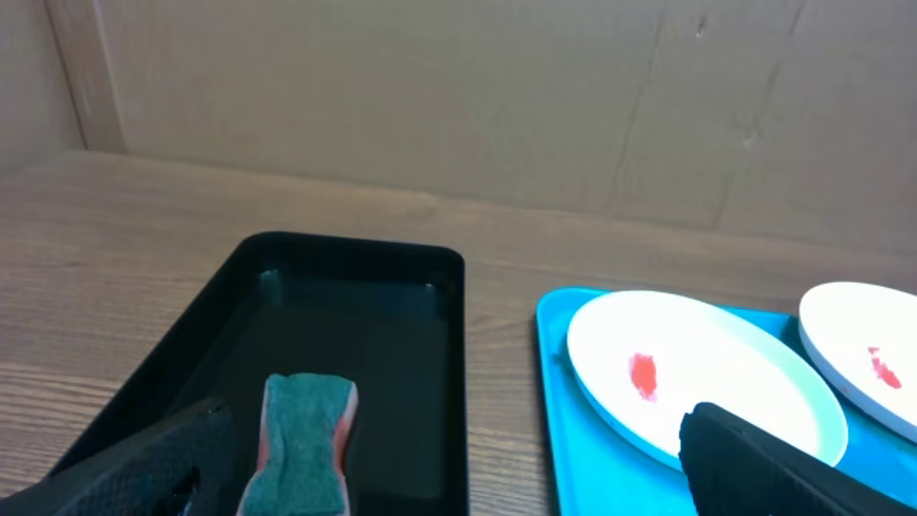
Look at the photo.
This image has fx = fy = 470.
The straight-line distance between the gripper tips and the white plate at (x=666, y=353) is 33.1 centimeters.
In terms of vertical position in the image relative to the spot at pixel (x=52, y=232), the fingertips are further down.
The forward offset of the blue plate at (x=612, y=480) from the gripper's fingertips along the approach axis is 12.0 centimeters.
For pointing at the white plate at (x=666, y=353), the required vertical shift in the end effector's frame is down.
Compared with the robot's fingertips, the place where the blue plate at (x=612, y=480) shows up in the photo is lower.
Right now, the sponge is 16.7 centimeters from the gripper tips.
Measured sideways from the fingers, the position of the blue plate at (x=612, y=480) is 9.1 centimeters right.
